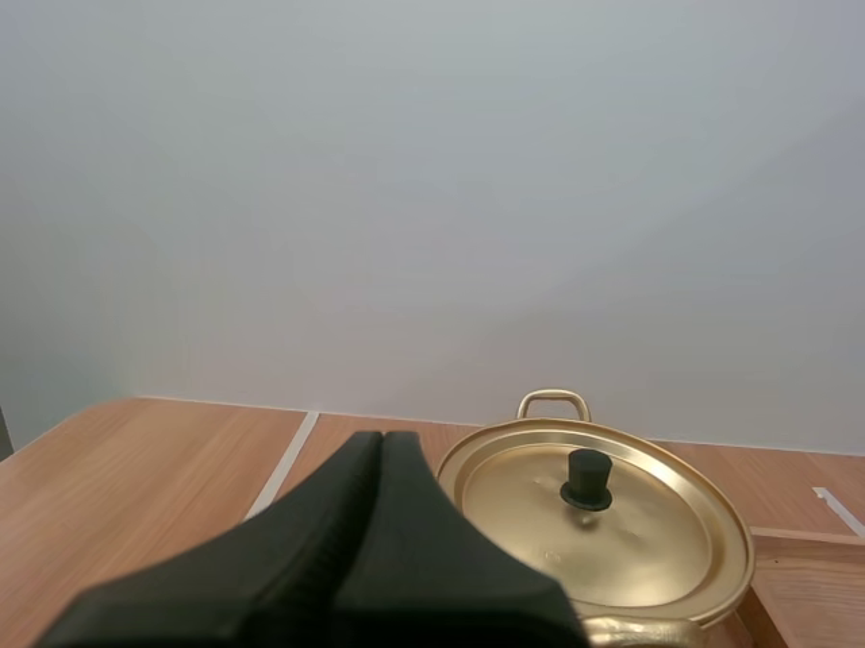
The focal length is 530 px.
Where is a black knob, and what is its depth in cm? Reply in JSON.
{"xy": [584, 492], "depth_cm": 28.2}
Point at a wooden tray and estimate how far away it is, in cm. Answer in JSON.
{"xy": [803, 601], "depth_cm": 31.3}
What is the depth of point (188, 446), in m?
0.449
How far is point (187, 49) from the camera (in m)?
0.416
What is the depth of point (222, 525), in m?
0.360
